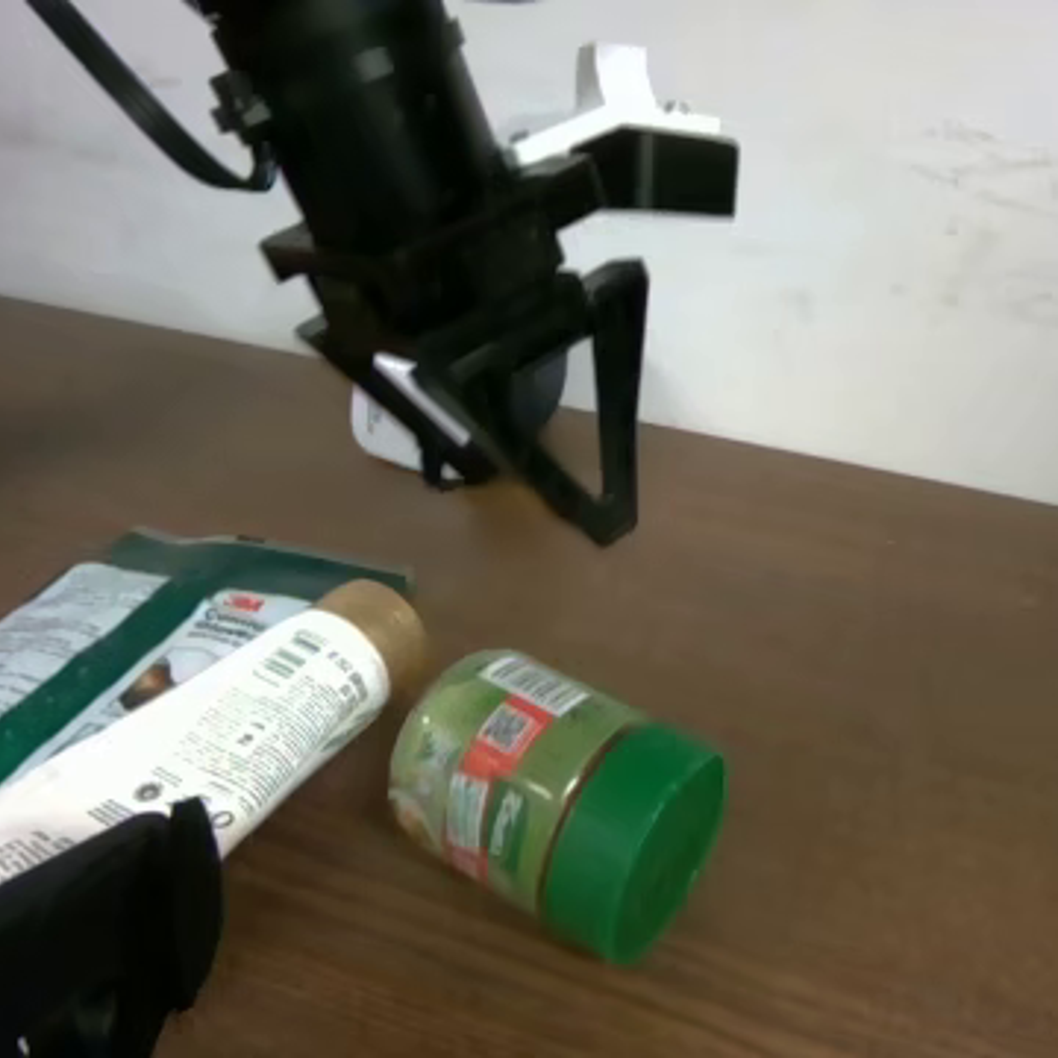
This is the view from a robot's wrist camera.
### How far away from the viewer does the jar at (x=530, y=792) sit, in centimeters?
26.2 cm.

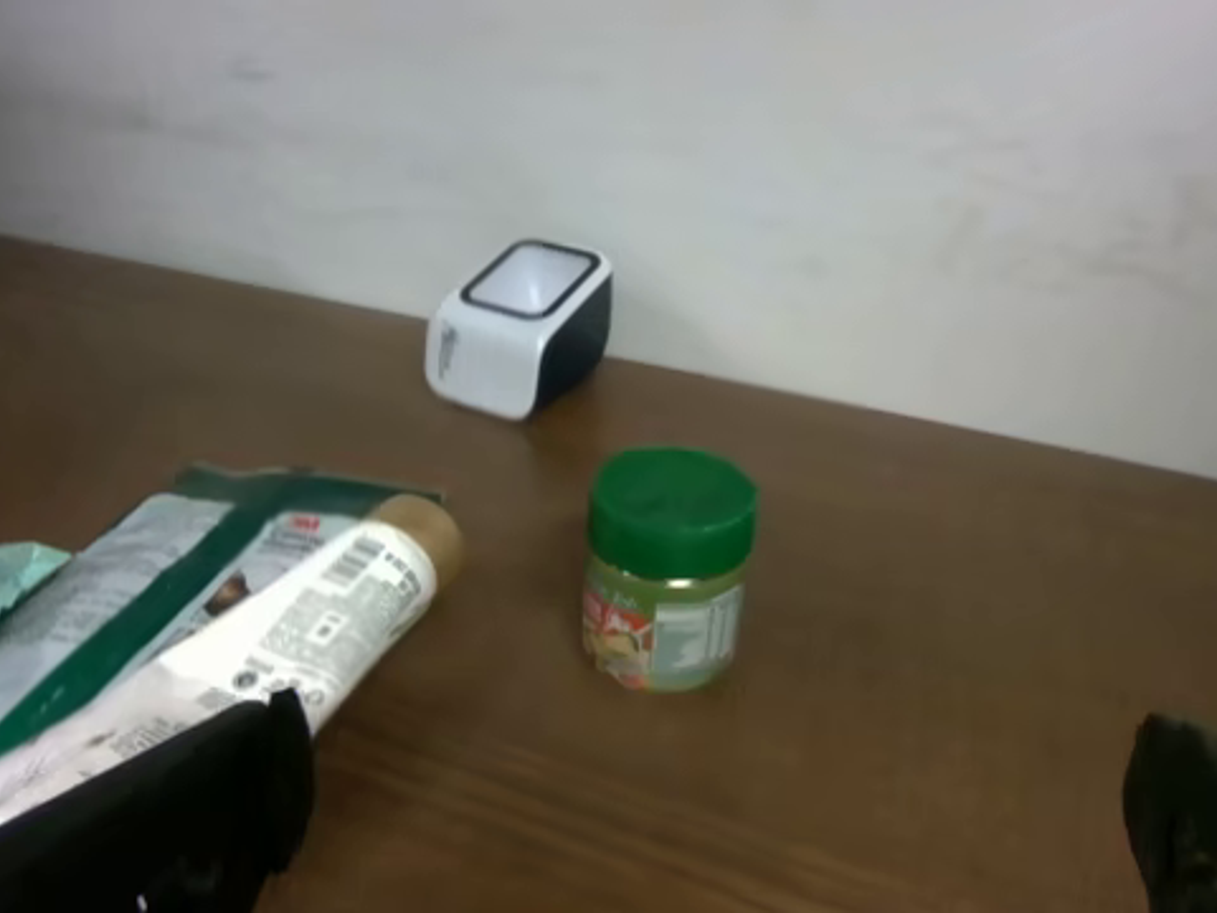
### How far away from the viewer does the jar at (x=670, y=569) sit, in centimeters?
30.7 cm.

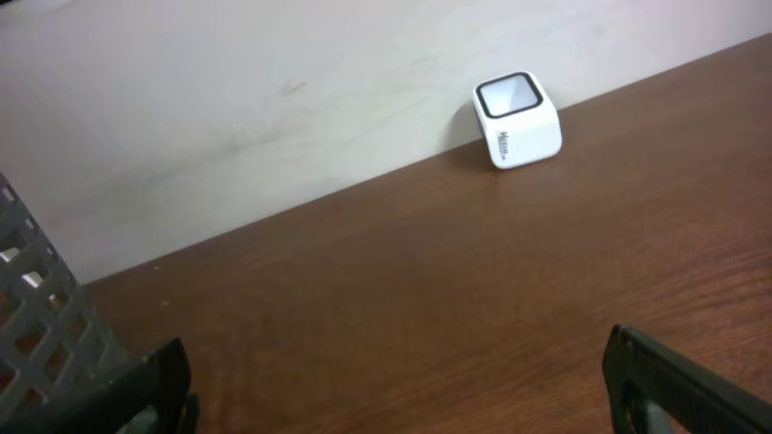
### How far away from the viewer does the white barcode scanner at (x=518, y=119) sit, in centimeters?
48.6 cm.

